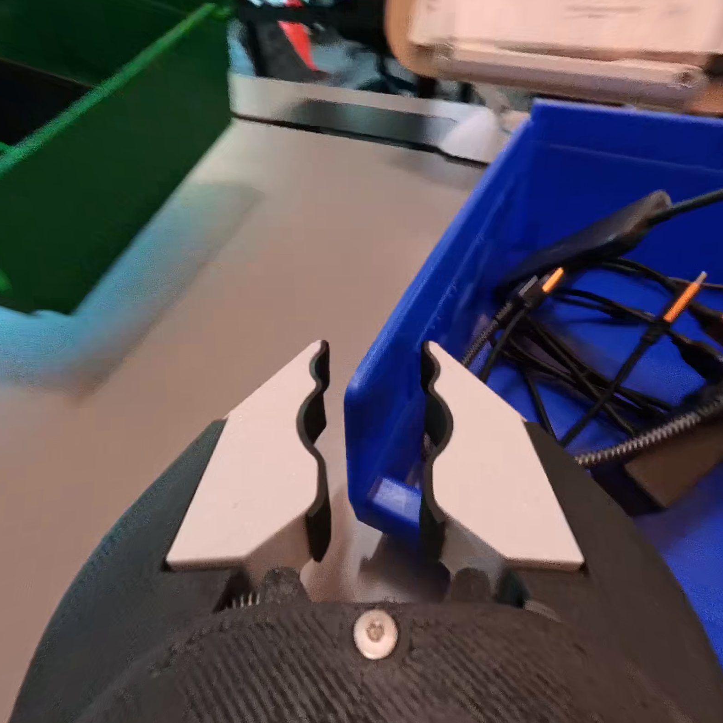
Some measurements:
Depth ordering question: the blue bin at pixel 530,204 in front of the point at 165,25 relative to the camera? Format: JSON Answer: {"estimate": true}
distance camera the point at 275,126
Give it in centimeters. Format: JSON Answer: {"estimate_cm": 54.2}
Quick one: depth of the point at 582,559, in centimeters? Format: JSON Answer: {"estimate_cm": 6.0}
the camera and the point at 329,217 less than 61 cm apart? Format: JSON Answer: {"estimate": true}
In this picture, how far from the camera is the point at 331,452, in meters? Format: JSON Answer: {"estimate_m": 0.214}
